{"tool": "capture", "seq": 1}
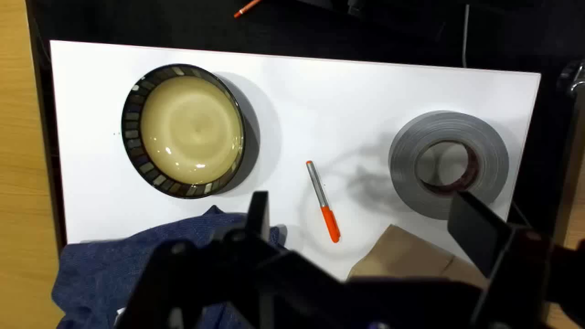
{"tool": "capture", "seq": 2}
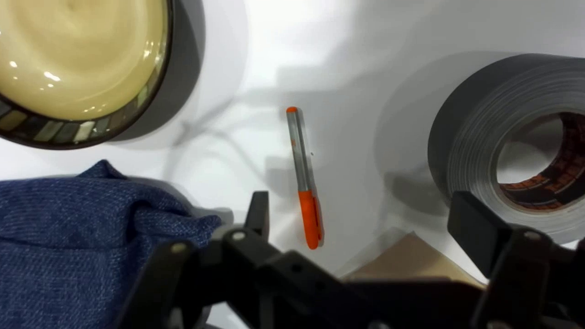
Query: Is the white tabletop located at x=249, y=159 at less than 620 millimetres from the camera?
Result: yes
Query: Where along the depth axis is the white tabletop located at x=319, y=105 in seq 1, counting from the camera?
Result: 512 millimetres
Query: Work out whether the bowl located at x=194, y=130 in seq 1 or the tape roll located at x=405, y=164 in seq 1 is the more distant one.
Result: the bowl
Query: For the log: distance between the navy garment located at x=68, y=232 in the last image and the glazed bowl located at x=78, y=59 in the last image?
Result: 152 millimetres
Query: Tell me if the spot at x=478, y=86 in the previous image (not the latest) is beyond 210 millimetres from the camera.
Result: yes
